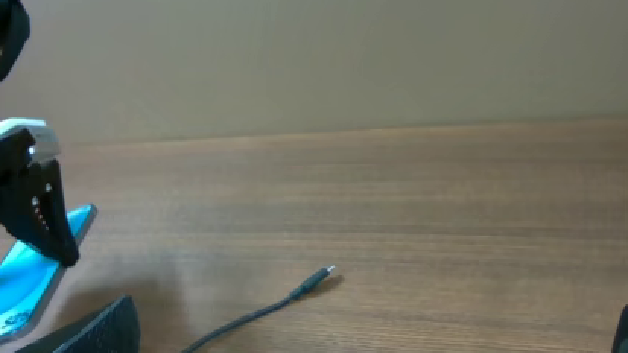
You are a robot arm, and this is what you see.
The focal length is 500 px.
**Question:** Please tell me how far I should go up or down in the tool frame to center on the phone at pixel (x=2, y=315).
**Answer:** Down by 16.3 cm

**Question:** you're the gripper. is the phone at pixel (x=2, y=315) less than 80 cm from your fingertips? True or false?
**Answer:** True

